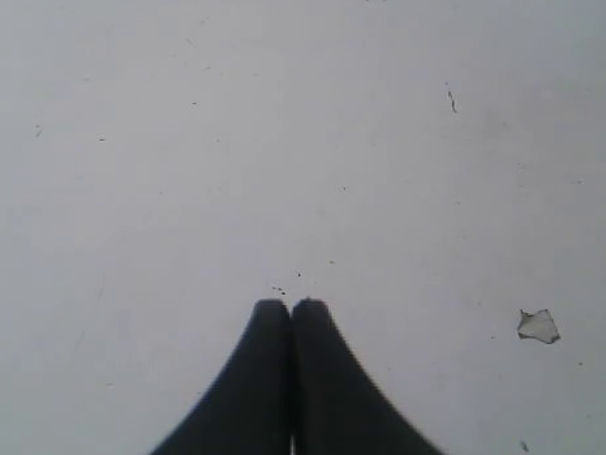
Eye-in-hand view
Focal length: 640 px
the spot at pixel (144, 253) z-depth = 39.5 cm
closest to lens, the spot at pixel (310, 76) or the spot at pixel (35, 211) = The spot at pixel (35, 211)
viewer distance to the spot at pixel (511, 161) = 44.5 cm
